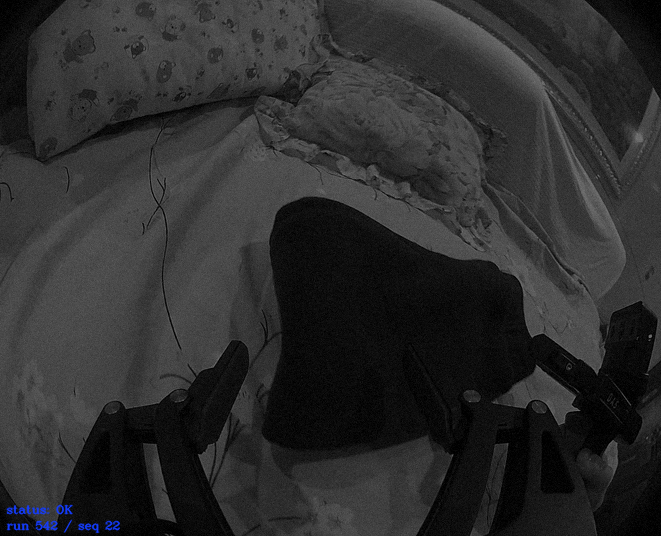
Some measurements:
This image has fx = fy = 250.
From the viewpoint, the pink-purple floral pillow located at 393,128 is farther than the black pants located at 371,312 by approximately 20 centimeters.
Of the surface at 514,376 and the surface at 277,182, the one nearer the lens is the surface at 514,376.
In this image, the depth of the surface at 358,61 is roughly 35 centimeters.
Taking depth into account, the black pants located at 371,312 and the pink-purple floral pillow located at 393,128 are 33 centimeters apart.
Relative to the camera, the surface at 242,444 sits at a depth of 12 centimeters.
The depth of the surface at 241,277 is 19 centimeters.
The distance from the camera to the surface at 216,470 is 10 centimeters.
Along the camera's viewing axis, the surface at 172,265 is 16 centimeters out.
